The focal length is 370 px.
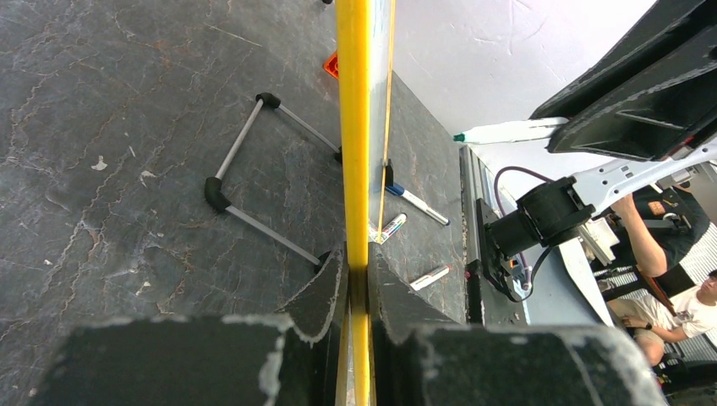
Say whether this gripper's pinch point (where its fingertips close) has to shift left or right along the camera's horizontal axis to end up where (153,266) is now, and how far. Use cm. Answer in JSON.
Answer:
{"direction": "left", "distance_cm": 11.4}

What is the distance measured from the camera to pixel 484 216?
0.62 m

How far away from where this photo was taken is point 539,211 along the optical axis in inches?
20.75

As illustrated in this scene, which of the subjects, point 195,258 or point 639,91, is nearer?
point 639,91

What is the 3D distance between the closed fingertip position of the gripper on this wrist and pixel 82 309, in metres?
0.13

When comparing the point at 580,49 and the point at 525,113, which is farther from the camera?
the point at 525,113

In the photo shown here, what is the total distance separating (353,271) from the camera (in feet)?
0.36

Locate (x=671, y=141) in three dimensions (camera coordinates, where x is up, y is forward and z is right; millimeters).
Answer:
(35, 203, 172)

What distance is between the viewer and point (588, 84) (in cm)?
18.1

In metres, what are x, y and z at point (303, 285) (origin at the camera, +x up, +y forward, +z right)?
(-0.060, 0.270, -0.045)

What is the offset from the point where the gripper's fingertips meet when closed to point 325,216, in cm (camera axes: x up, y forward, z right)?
(0.8, 18.3, -3.3)

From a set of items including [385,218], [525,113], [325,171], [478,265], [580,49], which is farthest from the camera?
[525,113]

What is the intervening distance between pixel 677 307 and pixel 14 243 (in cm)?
378.9

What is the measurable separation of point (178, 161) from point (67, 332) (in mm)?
124

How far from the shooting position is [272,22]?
45.4cm

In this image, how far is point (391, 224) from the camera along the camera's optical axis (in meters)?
0.40

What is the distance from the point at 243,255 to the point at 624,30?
778mm

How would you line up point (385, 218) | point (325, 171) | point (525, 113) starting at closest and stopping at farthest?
1. point (325, 171)
2. point (385, 218)
3. point (525, 113)

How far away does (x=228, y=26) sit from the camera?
0.38 metres

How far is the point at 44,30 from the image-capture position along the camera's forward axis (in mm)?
225

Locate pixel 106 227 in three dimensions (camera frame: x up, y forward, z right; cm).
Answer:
(-1.2, 19.2, -13.7)

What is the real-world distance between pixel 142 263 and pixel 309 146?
8.10 inches

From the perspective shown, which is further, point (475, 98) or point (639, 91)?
point (475, 98)

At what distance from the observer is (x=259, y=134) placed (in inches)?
12.77

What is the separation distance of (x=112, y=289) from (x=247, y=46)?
0.29 metres

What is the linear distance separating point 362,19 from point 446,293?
0.39 m

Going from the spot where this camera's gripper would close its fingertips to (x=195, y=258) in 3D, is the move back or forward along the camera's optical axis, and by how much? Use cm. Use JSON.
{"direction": "forward", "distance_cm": 7.0}
